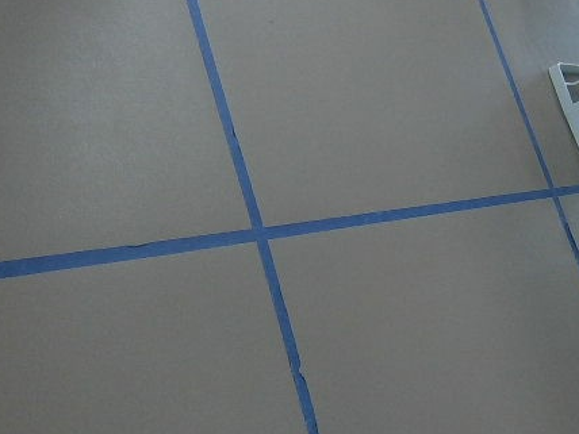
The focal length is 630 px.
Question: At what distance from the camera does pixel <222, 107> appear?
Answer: 48.8 cm

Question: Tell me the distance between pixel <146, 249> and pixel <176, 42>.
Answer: 17.1 cm

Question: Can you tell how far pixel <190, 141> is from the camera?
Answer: 46.1 cm

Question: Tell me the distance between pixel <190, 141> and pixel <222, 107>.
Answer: 4.5 cm

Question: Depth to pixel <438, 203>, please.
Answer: 58.8 cm

